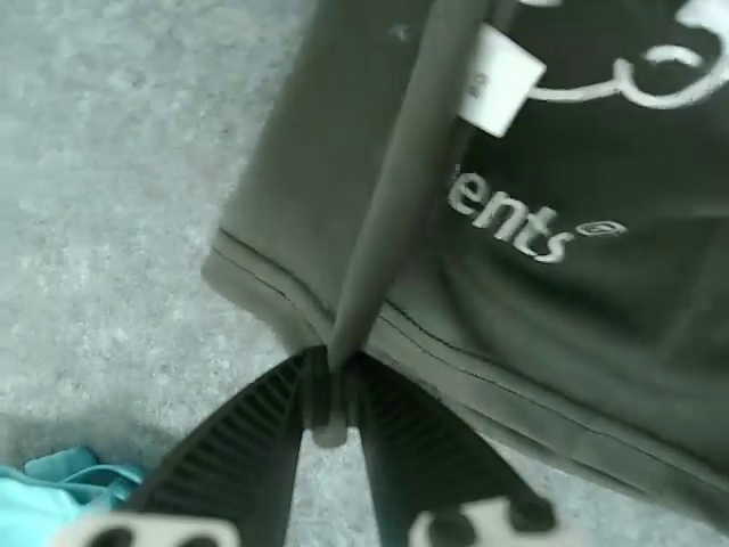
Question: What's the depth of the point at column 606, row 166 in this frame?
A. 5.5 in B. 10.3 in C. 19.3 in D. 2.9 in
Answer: A. 5.5 in

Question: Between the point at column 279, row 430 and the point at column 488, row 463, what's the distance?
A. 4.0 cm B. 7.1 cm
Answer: A. 4.0 cm

